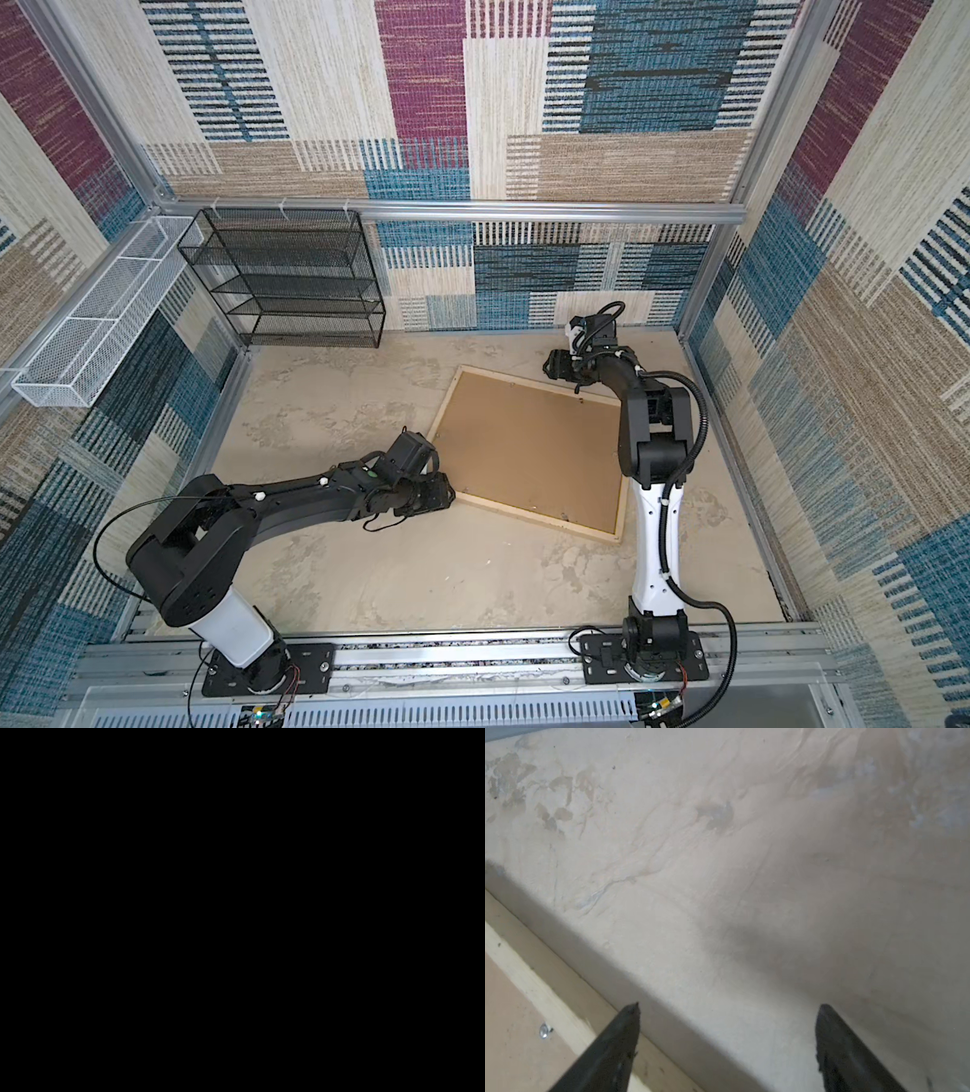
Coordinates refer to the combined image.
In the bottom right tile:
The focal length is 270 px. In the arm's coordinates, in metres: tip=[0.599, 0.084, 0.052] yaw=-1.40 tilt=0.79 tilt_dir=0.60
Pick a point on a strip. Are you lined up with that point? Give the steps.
Strip: pixel (516, 950)
Where the gripper would land, going straight down: (748, 1006)
Error right in the image ≈ -0.136 m
Error up in the image ≈ 0.021 m
Image right, in the arm's axes = (cos(yaw), sin(yaw)) = (cos(-1.40), sin(-1.40)) = (0.170, -0.985)
Image up, in the arm's axes = (-sin(yaw), cos(yaw)) = (0.985, 0.170)
Move = error right × image right + error up × image up = -0.136 × (0.170, -0.985) + 0.021 × (0.985, 0.170) = (-0.002, 0.138) m
New position = tip + move = (0.599, 0.084) + (-0.002, 0.138) = (0.597, 0.222) m
Distance to move = √((-0.002)² + 0.138²) = 0.138 m
Lined up (within 0.02 m)? 0.138 ≥ 0.02, so no
